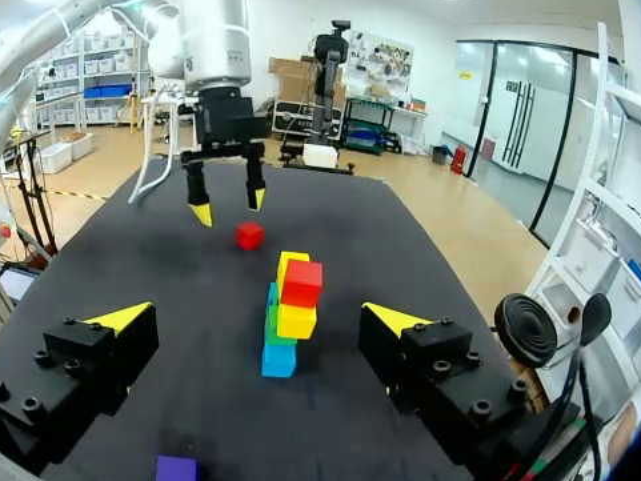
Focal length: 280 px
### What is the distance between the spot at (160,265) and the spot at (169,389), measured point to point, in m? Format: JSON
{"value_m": 0.195}

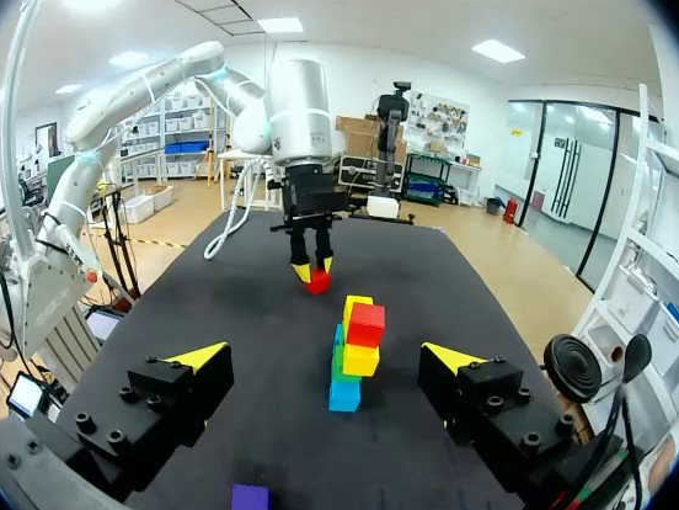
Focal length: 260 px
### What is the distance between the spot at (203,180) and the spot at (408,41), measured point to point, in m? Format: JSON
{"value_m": 4.209}

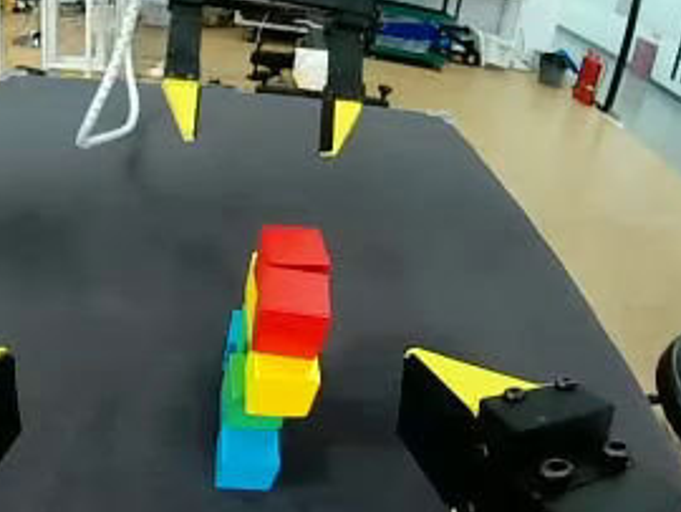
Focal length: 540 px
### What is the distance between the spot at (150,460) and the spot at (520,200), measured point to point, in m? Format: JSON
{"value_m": 2.361}

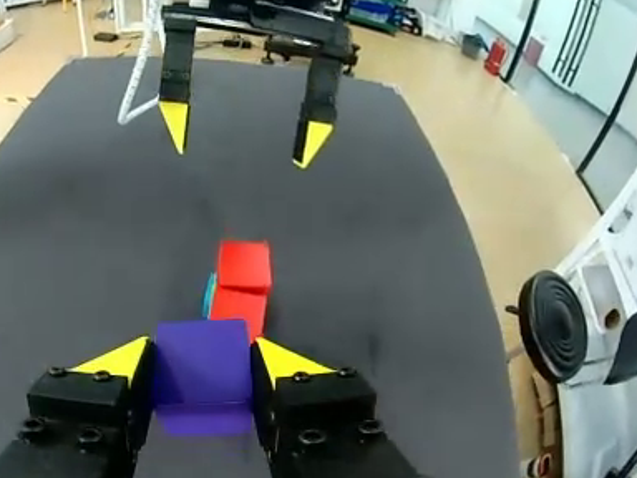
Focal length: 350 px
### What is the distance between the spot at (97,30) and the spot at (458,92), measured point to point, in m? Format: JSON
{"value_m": 3.253}

